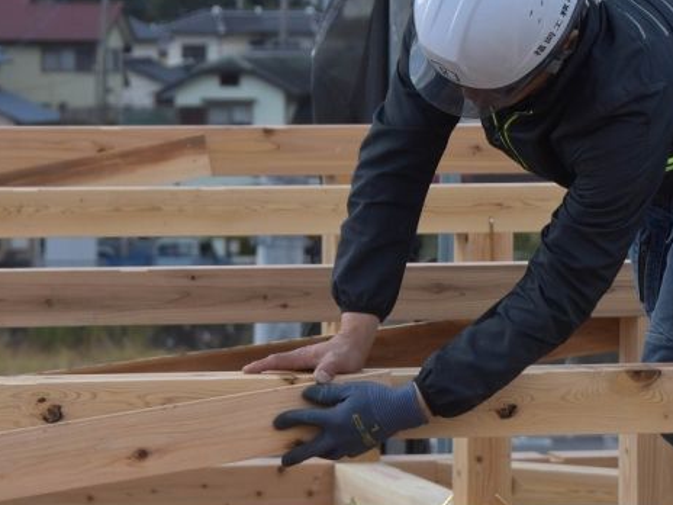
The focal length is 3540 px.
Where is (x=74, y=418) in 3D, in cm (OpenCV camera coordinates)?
(-49, 31, 656)

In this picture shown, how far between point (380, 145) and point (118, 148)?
16.2 ft

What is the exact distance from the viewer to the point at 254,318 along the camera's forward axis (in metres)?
8.78

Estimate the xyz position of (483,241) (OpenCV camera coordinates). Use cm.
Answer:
(43, -3, 1045)

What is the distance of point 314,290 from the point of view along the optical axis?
8.67m

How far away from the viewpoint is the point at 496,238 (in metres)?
10.4

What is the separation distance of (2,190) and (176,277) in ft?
4.55

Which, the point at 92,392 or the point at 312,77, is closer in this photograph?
the point at 92,392

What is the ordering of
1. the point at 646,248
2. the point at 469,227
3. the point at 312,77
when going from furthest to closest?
1. the point at 312,77
2. the point at 469,227
3. the point at 646,248

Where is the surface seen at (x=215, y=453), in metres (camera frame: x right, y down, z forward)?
(-0.22, 0.36, 6.37)

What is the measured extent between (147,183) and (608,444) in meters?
45.8

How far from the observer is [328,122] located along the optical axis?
15.6 m

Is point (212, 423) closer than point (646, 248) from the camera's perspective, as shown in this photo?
Yes

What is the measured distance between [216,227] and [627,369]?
3.85 meters

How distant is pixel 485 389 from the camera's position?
20.4 feet

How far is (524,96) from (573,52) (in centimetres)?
17

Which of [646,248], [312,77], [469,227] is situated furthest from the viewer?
[312,77]

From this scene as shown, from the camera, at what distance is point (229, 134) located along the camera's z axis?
38.5ft

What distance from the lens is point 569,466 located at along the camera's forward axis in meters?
12.0

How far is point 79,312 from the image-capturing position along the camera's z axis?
8.52 metres

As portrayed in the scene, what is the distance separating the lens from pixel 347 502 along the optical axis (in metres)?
10.8

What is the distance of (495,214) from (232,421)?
3.92 meters

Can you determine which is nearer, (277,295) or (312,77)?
(277,295)
